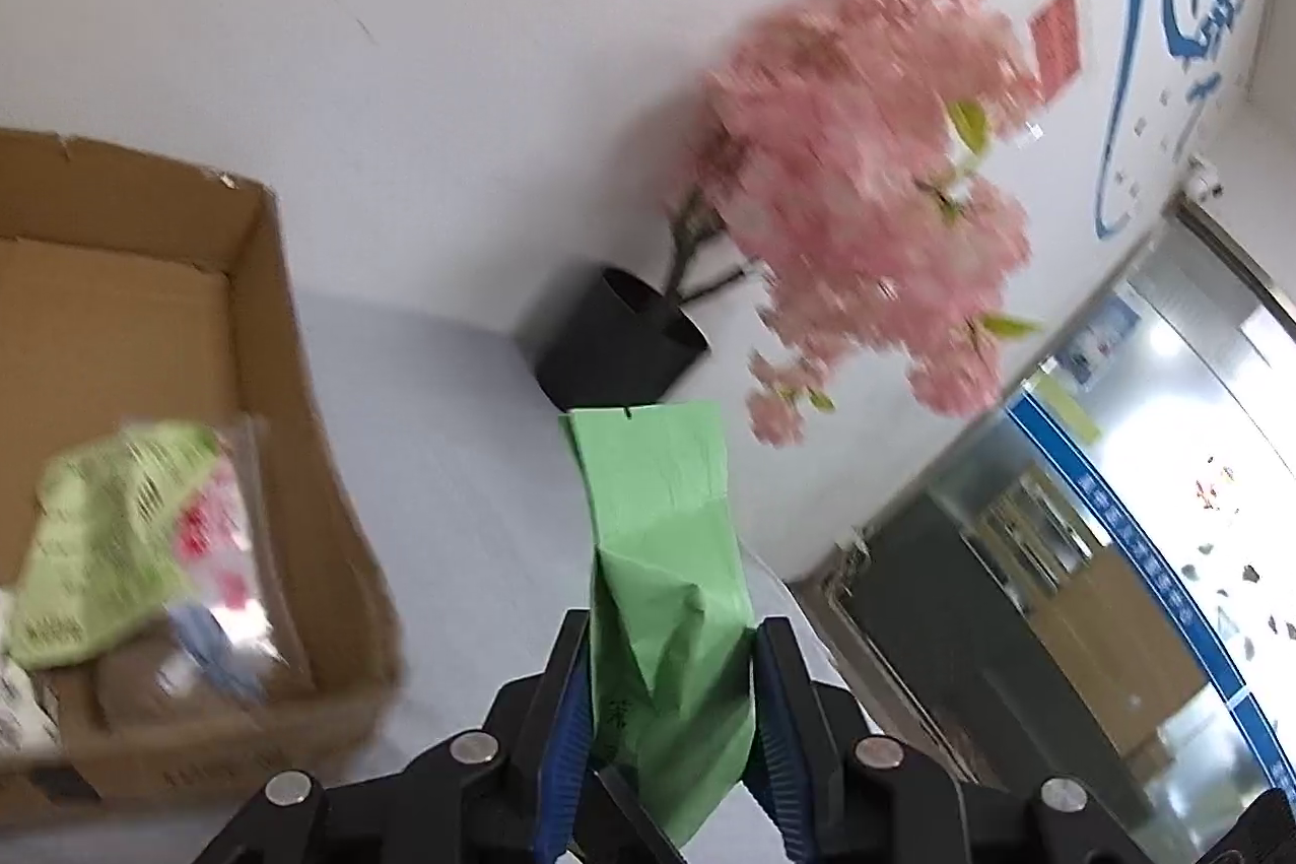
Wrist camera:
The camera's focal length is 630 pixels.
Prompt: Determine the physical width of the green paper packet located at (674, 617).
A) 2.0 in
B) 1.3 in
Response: B)

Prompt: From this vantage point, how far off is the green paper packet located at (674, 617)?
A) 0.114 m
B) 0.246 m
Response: A)

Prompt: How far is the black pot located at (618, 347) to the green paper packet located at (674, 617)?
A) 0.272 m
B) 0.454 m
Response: B)

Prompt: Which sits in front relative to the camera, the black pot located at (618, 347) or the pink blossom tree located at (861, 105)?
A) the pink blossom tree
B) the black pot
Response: A)

